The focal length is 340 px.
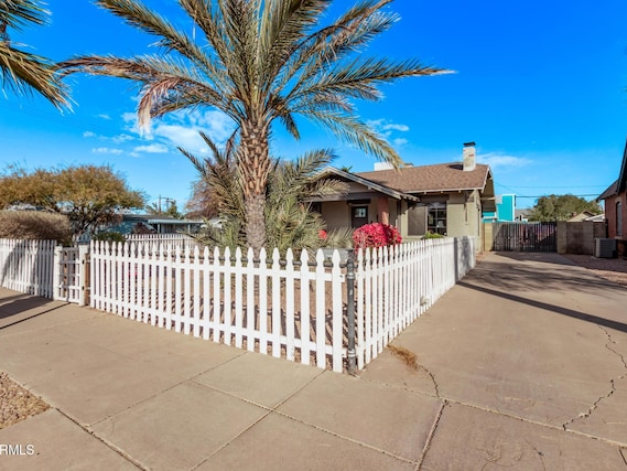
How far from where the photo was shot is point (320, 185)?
31.8ft

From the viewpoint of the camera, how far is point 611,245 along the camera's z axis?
15.7 meters

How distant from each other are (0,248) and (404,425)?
33.7 ft

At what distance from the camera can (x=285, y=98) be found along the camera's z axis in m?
7.06

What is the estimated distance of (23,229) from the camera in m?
9.69

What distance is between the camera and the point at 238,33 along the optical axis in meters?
5.62

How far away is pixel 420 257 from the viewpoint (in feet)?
18.6

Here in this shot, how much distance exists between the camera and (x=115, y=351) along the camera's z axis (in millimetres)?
4110

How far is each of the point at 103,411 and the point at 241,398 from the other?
44.1 inches

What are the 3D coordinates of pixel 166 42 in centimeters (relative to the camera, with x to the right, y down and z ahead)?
(-277, -364, 641)

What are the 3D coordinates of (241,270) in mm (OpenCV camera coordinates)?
(-898, 439, 4265)

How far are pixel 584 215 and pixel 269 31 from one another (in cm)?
6683

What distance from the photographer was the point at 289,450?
2.34 meters

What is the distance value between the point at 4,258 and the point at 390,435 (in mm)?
9931

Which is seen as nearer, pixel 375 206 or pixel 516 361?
pixel 516 361

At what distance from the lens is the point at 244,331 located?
4215mm

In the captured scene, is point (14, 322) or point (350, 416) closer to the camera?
point (350, 416)

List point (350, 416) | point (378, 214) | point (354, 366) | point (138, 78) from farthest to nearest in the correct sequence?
1. point (378, 214)
2. point (138, 78)
3. point (354, 366)
4. point (350, 416)

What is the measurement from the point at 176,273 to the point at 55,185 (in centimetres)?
2040

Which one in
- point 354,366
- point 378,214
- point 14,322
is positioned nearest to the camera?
point 354,366

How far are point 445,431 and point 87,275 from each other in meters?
6.40

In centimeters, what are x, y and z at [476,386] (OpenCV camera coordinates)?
(155, 144, 329)

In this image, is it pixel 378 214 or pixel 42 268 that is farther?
pixel 378 214
